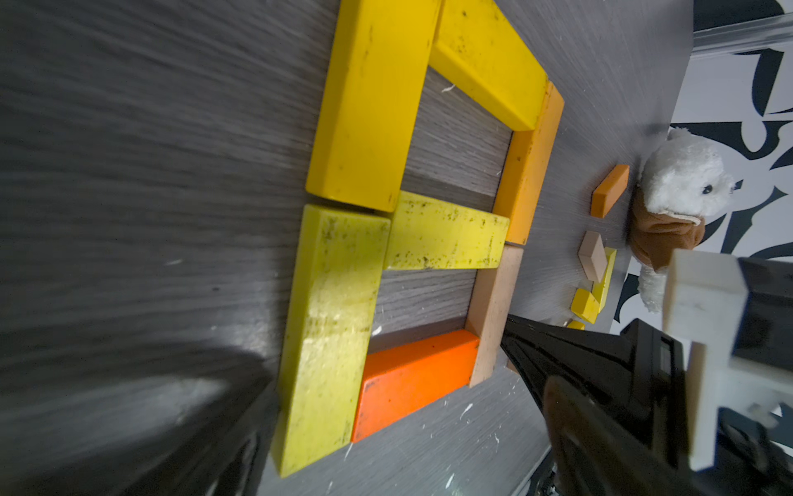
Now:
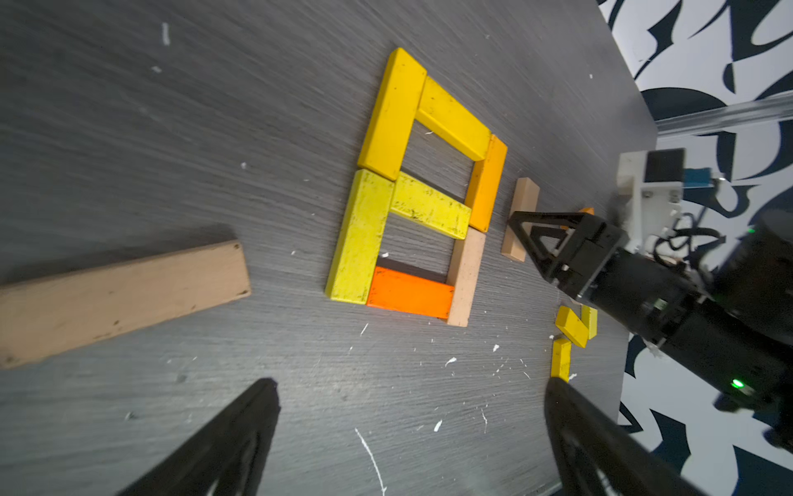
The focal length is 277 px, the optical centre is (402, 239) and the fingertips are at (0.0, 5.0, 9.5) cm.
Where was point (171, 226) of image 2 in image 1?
out of view
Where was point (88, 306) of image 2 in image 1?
out of view
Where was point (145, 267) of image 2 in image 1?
out of view
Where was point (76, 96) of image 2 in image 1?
out of view
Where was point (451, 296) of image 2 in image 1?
[475, 353]
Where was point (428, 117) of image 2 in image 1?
[454, 60]
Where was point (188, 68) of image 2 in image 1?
out of view
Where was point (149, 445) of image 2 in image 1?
out of view
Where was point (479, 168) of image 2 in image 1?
[524, 145]
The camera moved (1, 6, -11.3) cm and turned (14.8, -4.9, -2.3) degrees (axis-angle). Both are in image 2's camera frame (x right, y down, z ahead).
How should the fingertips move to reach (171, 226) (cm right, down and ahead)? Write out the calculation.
Match in image 1: out of view, so can't triangulate
Depth by eye ≈ 14.9 cm
Right of the camera = (x - centre x) · depth / focal length = (171 - 402) · 14.9 / 277 = -12.4 cm
Down from the camera = (y - centre y) · depth / focal length = (226 - 239) · 14.9 / 277 = -0.7 cm
From the fingertips = (right, down, depth) - fingertips = (-12.4, -0.7, 14.9) - (0.0, 5.0, 9.5) = (-12.4, -5.7, 5.4) cm
If I closed now, would that point be between the fingertips? no
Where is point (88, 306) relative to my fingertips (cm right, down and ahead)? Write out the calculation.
Match in image 1: out of view, so can't triangulate
Depth by eye ≈ 12.3 cm
Right of the camera ≈ -14.0 cm
Down from the camera ≈ 2.8 cm
From the fingertips = (right, down, depth) - fingertips = (-14.0, 2.8, 12.3) - (0.0, 5.0, 9.5) = (-14.0, -2.2, 2.8) cm
If I closed now, would that point be between the fingertips? no
